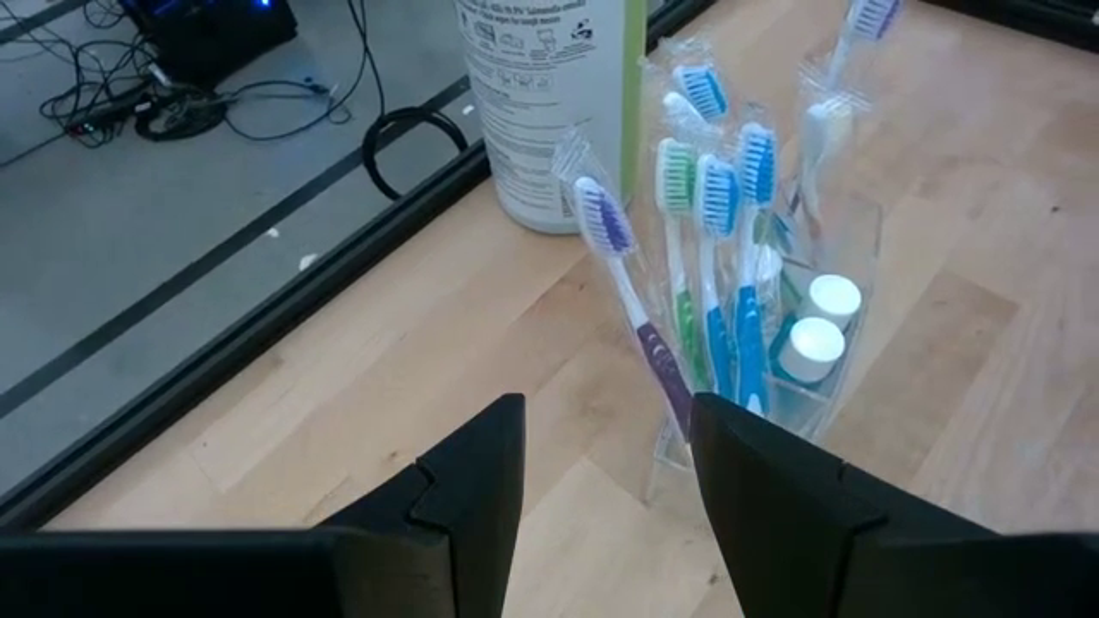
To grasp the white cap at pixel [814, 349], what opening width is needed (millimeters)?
It's about 20 millimeters across.
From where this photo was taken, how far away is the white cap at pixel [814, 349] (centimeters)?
The depth is 23.4 centimeters.
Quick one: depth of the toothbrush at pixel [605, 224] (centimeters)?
I'd estimate 20.0 centimeters.
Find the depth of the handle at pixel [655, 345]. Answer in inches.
Around 9.1 inches.
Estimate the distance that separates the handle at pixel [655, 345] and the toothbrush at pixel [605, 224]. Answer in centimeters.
I'd say 5.9 centimeters.
